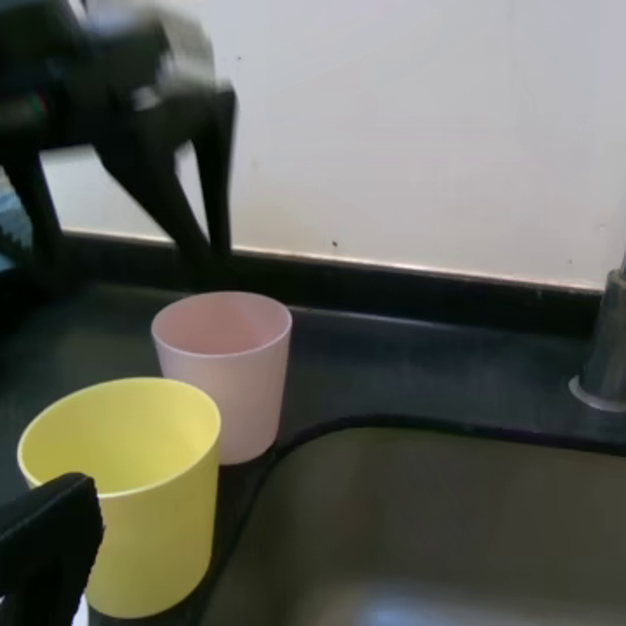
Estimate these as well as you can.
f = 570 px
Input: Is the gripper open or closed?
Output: It appears open.
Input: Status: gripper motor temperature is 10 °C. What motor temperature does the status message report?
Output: The reported gripper motor temperature is 10 °C.
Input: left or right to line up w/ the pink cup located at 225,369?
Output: left
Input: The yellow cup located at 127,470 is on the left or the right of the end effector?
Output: left
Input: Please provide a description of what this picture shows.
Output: The picture shows a yellow cup and a pink cup standing on a dark countertop beside a sink, with dark gripper parts visible at the left and a pale wall behind.
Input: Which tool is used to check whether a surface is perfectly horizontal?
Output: A spirit level.
